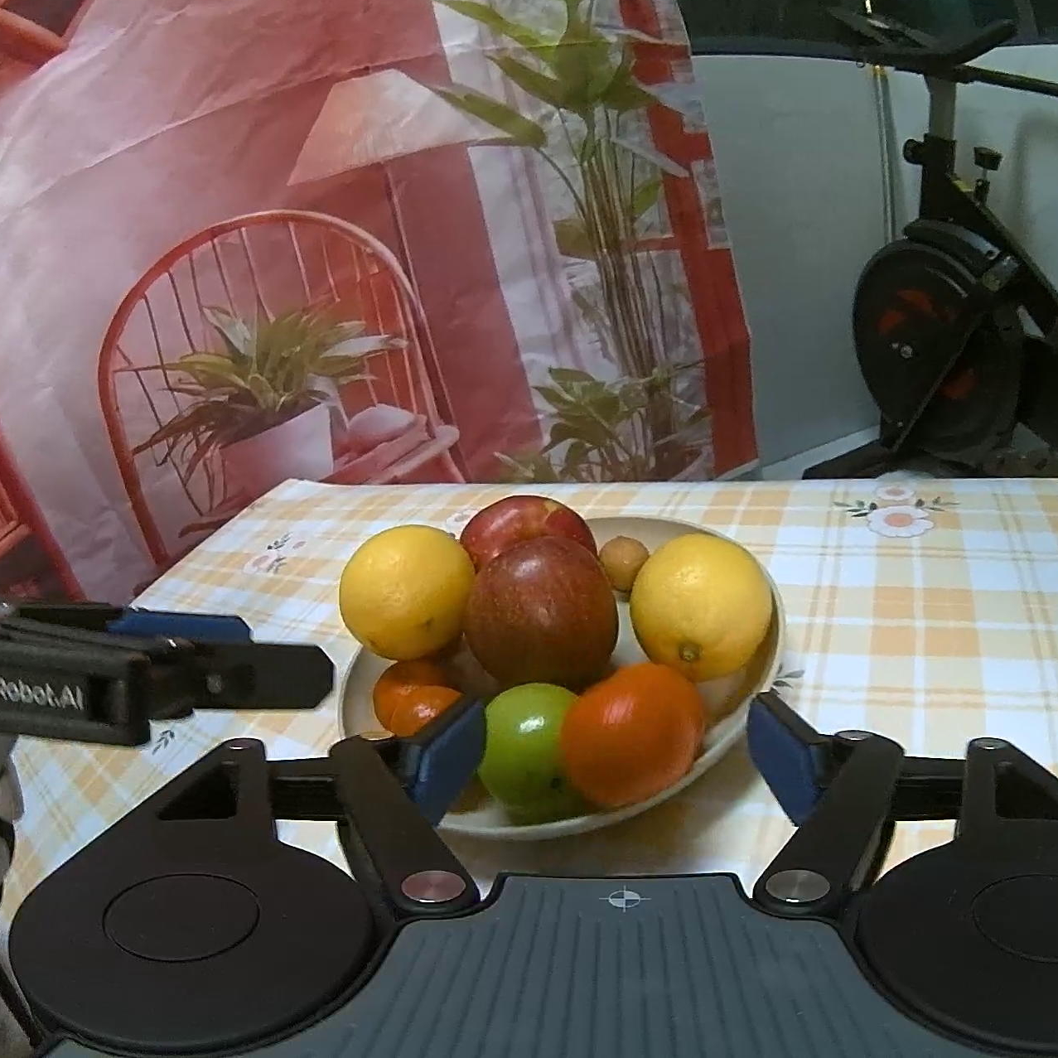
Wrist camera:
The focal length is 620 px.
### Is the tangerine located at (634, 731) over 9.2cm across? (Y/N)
N.

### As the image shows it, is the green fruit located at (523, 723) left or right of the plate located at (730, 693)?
left

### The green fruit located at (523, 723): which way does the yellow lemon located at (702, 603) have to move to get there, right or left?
left

